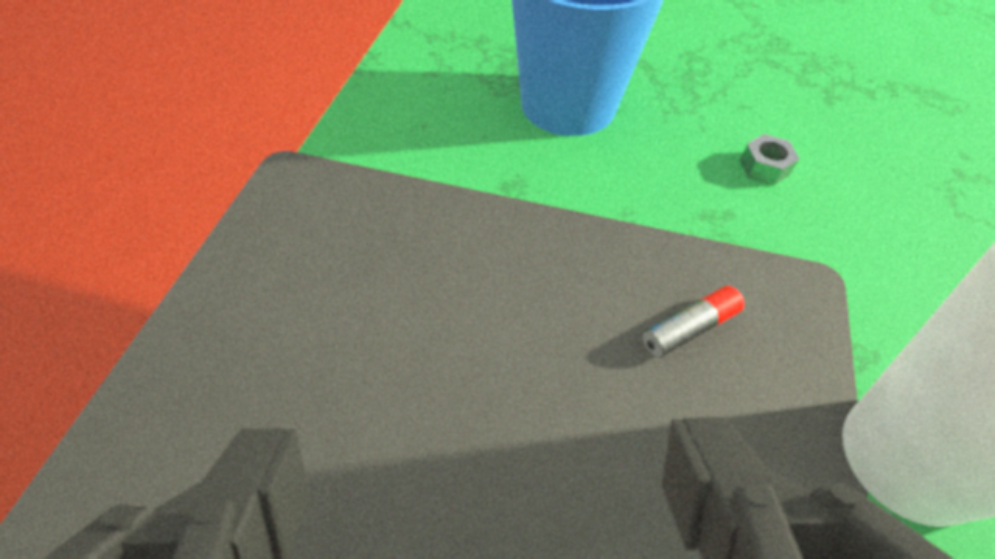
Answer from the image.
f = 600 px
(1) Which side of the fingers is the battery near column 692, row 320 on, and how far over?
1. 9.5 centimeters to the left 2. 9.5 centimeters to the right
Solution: 2. 9.5 centimeters to the right
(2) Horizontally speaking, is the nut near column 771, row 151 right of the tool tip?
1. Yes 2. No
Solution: 1. Yes
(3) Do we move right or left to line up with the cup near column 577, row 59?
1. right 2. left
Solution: 1. right
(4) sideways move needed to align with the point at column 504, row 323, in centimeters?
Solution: 1.0 centimeters to the right
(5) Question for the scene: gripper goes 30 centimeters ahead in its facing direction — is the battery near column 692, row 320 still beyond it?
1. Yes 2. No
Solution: 2. No
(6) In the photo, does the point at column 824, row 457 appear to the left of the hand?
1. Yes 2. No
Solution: 2. No
